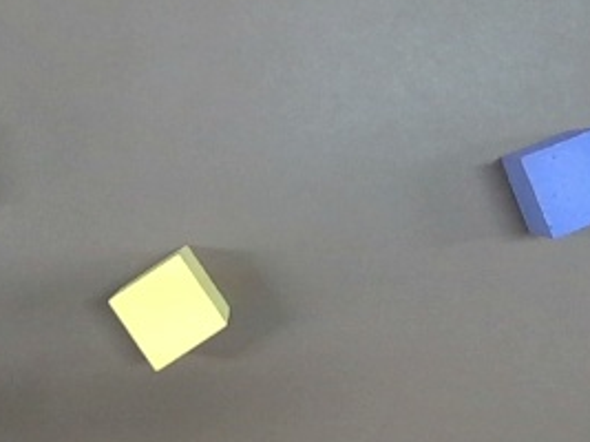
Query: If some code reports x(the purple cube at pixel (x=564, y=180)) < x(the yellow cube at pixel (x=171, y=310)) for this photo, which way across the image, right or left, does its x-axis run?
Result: Left.
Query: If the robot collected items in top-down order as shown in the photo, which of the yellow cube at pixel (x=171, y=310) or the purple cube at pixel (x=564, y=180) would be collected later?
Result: The yellow cube.
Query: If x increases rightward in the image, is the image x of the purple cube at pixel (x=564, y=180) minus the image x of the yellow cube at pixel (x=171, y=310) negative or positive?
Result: Positive.
